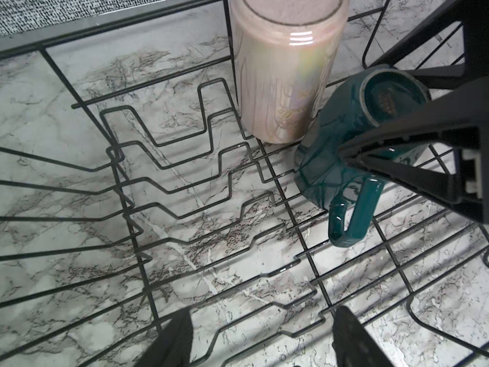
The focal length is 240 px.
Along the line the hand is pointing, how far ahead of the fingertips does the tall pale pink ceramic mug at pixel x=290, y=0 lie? Close to 13 centimeters.
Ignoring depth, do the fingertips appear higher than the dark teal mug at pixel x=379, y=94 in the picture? No.
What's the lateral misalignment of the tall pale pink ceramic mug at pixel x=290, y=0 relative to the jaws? For the tall pale pink ceramic mug at pixel x=290, y=0: 2 centimeters to the right.
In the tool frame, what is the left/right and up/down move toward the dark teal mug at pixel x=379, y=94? The offset is 8 centimeters to the right and 7 centimeters up.
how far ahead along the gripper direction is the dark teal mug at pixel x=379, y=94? 9 centimeters forward.
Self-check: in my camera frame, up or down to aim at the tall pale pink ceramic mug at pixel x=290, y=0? It's up.
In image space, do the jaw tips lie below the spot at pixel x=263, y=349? No.
